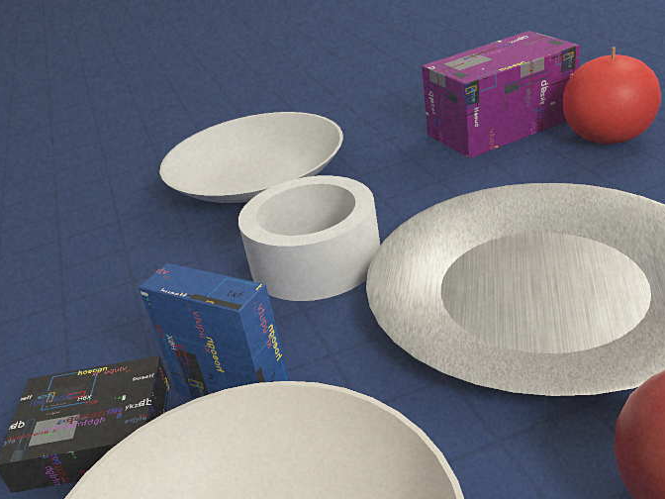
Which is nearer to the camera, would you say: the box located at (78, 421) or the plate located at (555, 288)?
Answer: the box
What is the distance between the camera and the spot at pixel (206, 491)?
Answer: 36.6 centimetres
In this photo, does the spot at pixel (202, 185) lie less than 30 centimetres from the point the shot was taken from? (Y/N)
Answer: N
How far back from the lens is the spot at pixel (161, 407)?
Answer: 43.3 centimetres
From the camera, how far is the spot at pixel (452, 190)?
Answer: 61.9 centimetres
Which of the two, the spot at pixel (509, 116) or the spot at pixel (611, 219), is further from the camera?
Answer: the spot at pixel (509, 116)
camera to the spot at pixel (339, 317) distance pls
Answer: 49.4 centimetres
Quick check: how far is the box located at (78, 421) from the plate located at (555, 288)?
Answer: 31.4 centimetres
